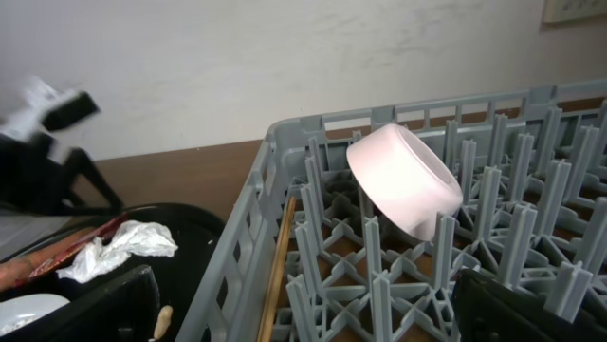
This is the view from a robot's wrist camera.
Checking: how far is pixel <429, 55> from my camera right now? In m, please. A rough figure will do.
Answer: 0.54
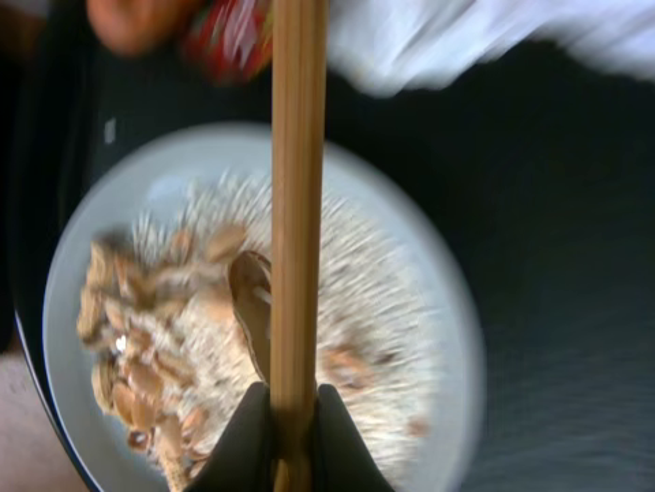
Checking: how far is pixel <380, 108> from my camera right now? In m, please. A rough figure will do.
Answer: 0.18
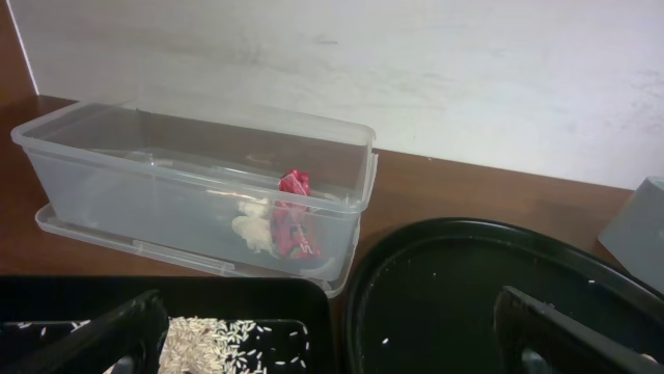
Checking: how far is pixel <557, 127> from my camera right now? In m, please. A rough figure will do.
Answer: 0.59
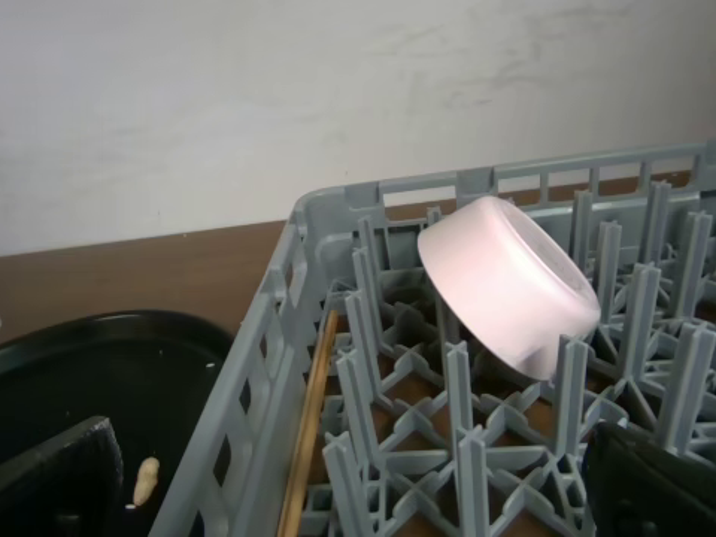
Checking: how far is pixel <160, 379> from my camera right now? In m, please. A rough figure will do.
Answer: 0.39
